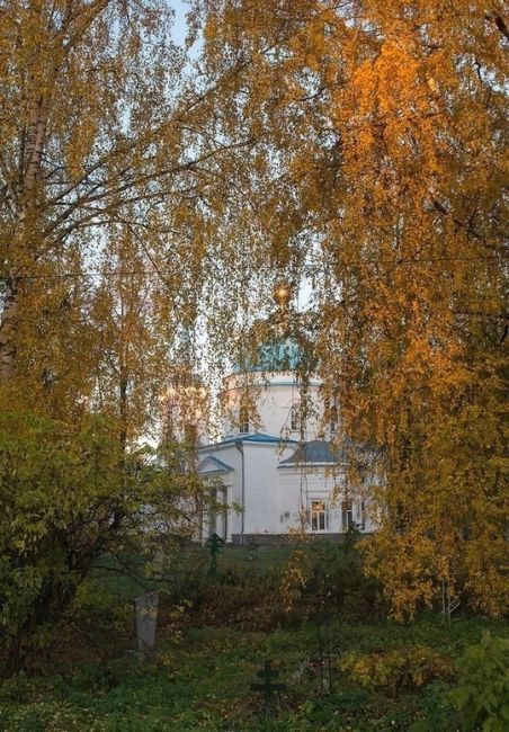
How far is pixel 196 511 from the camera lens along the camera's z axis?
22.6 ft

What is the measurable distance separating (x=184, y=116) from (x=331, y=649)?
598cm

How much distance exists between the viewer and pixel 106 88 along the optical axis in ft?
30.4

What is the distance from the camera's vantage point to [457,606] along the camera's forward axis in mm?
10359

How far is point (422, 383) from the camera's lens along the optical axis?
18.1 ft

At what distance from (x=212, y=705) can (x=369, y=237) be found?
142 inches

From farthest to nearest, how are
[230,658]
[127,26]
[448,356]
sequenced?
[127,26], [230,658], [448,356]

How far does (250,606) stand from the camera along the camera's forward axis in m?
11.1

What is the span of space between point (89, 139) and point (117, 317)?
1863 mm

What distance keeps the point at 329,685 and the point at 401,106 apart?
4.40 m

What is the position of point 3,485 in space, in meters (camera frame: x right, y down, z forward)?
(-1.89, 0.91, 5.93)

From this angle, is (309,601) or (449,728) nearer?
(449,728)

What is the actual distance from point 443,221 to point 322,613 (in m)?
4.74

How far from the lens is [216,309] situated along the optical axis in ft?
28.4

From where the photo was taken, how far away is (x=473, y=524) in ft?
19.5

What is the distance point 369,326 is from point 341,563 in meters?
8.65

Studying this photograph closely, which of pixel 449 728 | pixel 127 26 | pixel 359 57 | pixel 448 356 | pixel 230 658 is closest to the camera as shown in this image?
pixel 449 728

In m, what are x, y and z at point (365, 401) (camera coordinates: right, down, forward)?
(0.82, 0.26, 5.81)

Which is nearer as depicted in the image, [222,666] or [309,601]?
[222,666]

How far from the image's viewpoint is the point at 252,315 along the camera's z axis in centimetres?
864

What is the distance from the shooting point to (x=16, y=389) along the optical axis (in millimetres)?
7160

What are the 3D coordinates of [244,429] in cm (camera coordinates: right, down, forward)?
(-11, 73, 898)

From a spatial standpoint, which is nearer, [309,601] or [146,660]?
[146,660]
